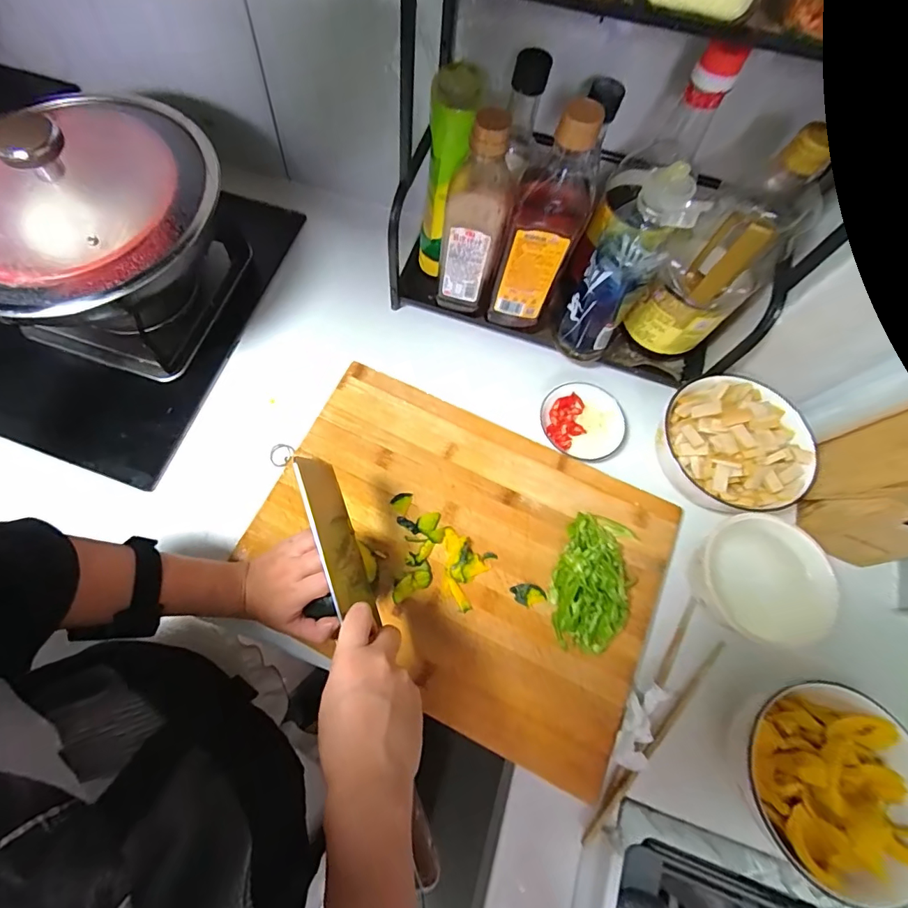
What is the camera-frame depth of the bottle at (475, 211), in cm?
50.3
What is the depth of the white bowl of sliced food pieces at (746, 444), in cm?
50.3
